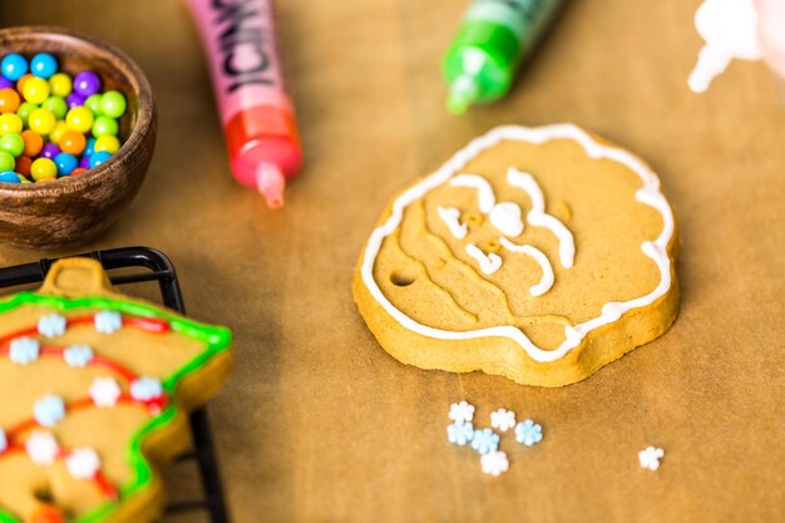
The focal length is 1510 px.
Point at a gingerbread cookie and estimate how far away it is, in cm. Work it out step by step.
Location: (524, 260)
Opposite edges: (354, 295), (675, 227)
Size in pixels = sqrt((675 - 354)^2 + (295 - 227)^2) = 328 px
Physical size ≈ 9.1 cm
Depth = focal length * physical size / size in pixels = 1510 * 9.1 / 328 = 41.9 cm
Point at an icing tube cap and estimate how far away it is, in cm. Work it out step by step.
Location: (265, 149)
Opposite edges: (257, 105), (275, 207)
Size in pixels = sqrt((275 - 257)^2 + (207 - 105)^2) = 104 px
Physical size ≈ 3.0 cm
Depth = focal length * physical size / size in pixels = 1510 * 3.0 / 104 = 43.6 cm
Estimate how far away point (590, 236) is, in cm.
42.4
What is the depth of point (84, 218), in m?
0.405
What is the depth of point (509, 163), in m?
0.444
